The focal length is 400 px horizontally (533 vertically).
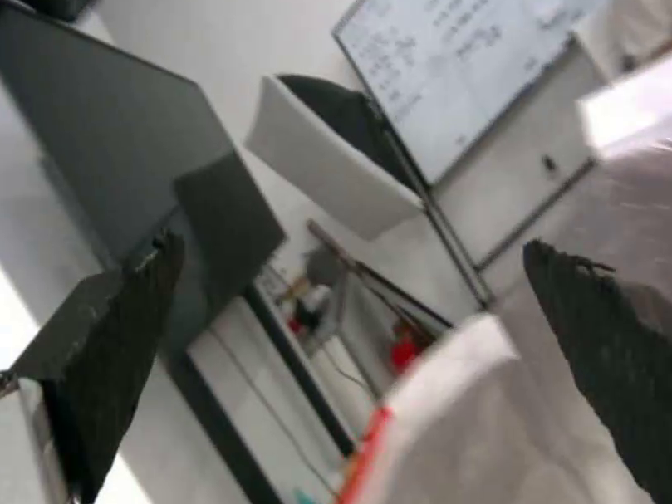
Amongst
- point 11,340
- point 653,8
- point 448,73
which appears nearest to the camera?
point 11,340

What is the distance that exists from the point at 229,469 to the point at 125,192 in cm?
48.5

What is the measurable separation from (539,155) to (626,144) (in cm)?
275.1

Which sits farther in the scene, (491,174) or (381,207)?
(491,174)

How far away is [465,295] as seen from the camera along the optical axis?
2774 mm

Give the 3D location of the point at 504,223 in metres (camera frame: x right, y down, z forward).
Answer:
(1.136, -0.145, 2.775)

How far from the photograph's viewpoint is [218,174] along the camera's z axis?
124.5 cm

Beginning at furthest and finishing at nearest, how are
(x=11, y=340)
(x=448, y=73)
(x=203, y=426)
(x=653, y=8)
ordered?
(x=448, y=73)
(x=653, y=8)
(x=203, y=426)
(x=11, y=340)

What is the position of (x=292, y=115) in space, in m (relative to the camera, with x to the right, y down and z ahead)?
(-0.159, -0.373, 1.460)

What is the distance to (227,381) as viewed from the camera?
1.125 meters

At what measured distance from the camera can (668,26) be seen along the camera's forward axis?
134.9 cm

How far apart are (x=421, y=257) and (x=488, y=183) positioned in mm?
582

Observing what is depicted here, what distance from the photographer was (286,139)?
1.577 meters

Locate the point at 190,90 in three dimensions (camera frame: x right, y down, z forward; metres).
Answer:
(-0.505, -0.419, 1.369)

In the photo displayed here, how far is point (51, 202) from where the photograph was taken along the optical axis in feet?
2.783

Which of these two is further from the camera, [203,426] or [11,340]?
[203,426]

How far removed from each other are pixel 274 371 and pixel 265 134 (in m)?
0.721

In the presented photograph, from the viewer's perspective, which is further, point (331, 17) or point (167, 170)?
point (331, 17)

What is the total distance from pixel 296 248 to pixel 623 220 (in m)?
2.637

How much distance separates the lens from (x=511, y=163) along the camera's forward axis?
8.910ft

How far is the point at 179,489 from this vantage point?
80.0 cm

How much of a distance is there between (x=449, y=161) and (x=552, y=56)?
0.761m

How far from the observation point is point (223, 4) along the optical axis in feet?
8.511
